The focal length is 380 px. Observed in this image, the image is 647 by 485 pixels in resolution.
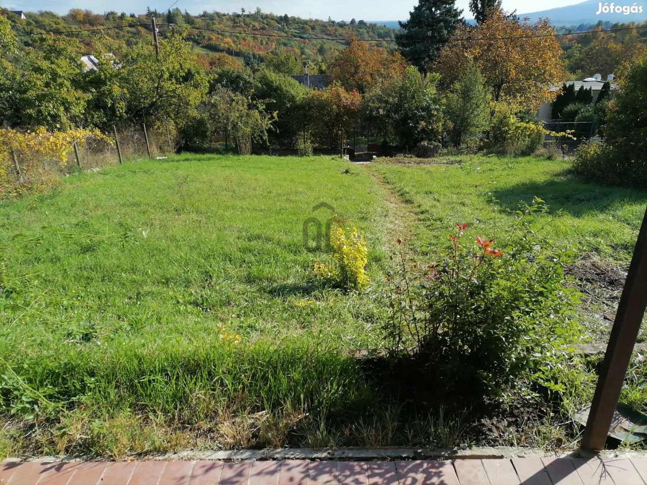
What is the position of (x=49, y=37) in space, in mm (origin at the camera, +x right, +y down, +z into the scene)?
(-9882, -7389, 13836)

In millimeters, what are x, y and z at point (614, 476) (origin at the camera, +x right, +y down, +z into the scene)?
(1431, 1153, 1890)

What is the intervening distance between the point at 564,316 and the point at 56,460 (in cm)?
290

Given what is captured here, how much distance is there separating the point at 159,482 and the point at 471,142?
730 inches

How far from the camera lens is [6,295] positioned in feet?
12.2

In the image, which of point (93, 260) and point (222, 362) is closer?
point (222, 362)

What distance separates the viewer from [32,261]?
16.0 ft

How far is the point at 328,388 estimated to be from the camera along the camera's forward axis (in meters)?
2.39

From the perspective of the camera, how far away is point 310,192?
8.95 m

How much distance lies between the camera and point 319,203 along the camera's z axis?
7.94 metres

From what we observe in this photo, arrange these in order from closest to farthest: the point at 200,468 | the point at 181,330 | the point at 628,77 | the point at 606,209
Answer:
the point at 200,468 → the point at 181,330 → the point at 606,209 → the point at 628,77

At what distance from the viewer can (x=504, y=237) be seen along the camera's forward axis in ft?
18.3

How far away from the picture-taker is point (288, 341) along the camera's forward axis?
114 inches

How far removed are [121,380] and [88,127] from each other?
1447 centimetres

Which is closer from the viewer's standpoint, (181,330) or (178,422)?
(178,422)

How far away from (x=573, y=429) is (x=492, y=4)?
3247 cm

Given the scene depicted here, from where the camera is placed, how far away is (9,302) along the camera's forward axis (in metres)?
3.53

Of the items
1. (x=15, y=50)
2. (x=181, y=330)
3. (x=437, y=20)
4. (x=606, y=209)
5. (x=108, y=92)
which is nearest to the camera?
(x=181, y=330)

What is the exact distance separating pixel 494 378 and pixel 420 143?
16774 millimetres

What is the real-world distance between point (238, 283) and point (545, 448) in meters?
3.31

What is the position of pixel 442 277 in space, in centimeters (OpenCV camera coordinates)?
(73, 22, 235)

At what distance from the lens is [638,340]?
3250 mm

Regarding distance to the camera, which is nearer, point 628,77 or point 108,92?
point 628,77
